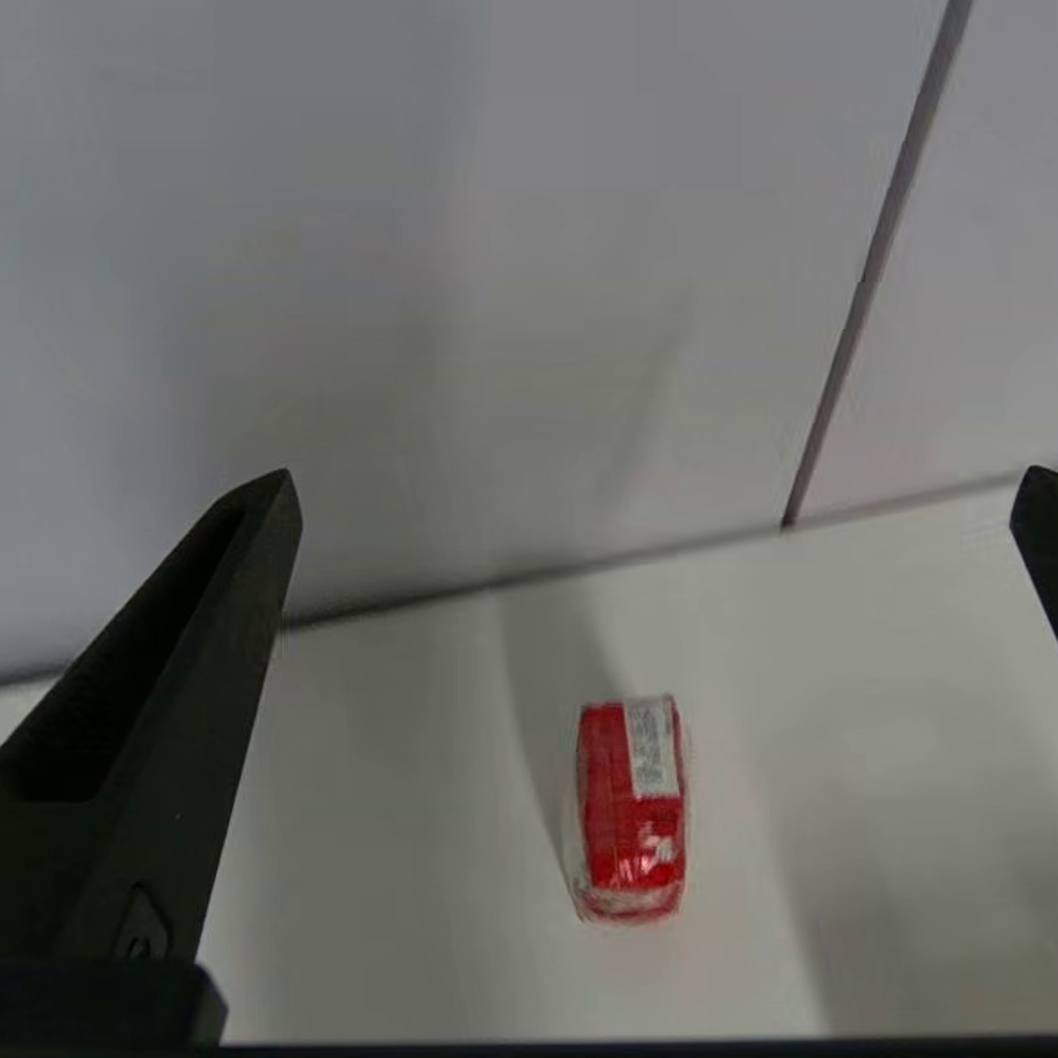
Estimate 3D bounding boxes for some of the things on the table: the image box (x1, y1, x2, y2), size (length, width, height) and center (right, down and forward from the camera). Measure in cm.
- red snack package: [572, 695, 686, 923], [5.1, 2.8, 9.4], [2.9, 9.0, 28.0] cm

